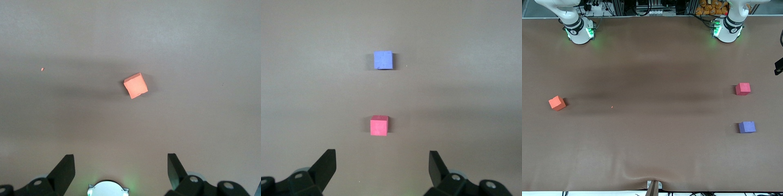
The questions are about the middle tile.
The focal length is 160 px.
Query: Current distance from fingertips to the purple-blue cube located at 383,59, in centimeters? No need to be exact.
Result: 42 centimetres
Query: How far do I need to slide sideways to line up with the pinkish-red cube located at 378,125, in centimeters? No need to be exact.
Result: 4 centimetres to the left
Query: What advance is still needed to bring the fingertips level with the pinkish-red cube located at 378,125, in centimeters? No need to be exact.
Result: 41 centimetres
